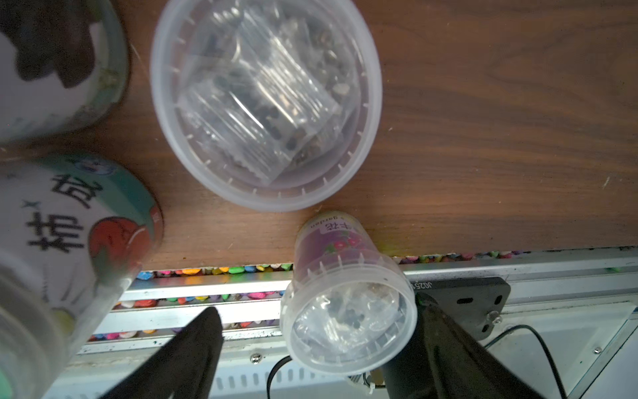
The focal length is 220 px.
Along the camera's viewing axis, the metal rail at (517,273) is 212 mm out.
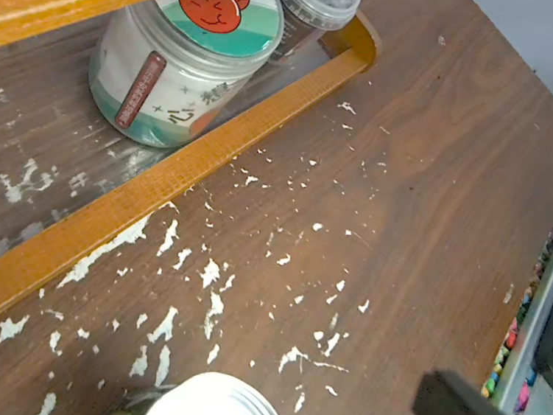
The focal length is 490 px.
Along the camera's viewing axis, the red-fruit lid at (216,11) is 227 mm out.
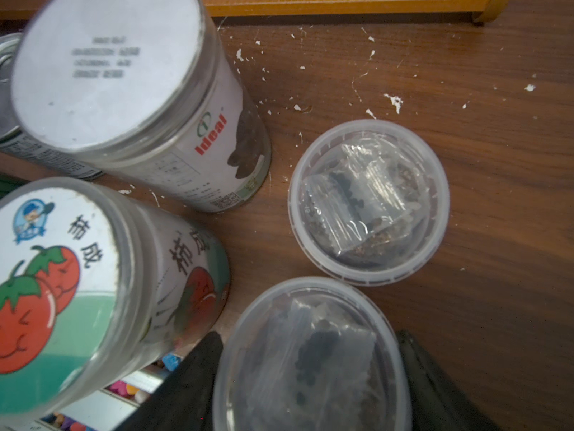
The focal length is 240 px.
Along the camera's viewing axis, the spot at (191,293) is 130 mm out.
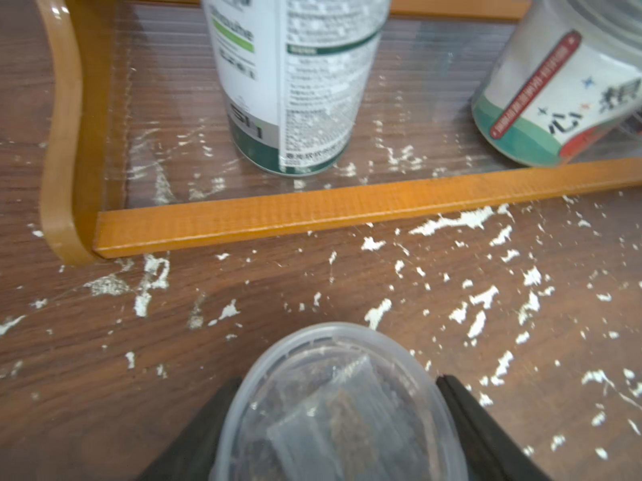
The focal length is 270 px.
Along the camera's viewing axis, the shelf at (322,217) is 144 mm out.
